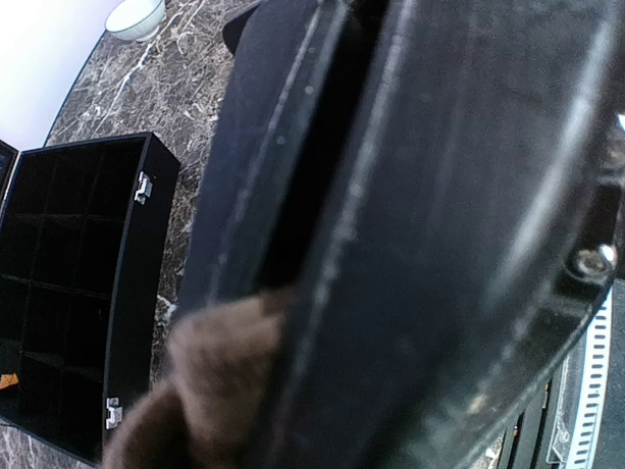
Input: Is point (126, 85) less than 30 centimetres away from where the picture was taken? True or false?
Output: False.
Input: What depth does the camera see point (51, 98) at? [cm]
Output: It's roughly 46.7 centimetres from the lens.
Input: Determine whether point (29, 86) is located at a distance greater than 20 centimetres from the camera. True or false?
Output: True.
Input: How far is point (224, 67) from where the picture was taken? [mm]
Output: Point (224, 67) sits about 446 millimetres away.
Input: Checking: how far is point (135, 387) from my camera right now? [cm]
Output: Estimated at 30.3 centimetres.
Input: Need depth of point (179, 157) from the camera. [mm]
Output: The depth is 409 millimetres.
